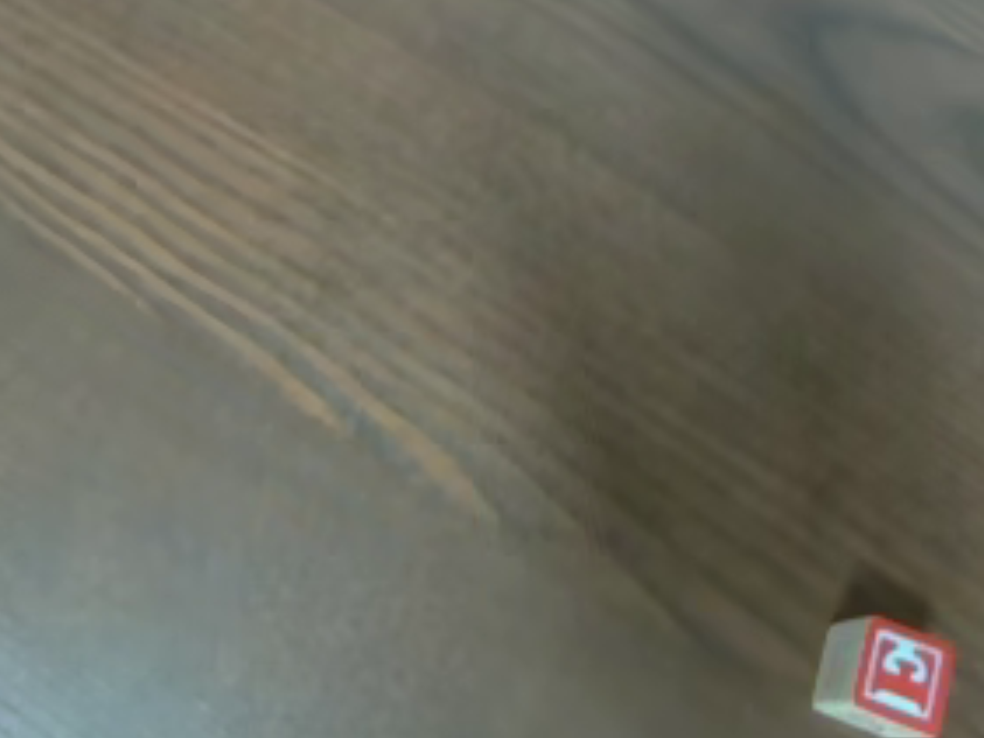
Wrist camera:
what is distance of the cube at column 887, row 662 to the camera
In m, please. about 0.357 metres
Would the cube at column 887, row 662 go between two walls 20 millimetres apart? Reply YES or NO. NO
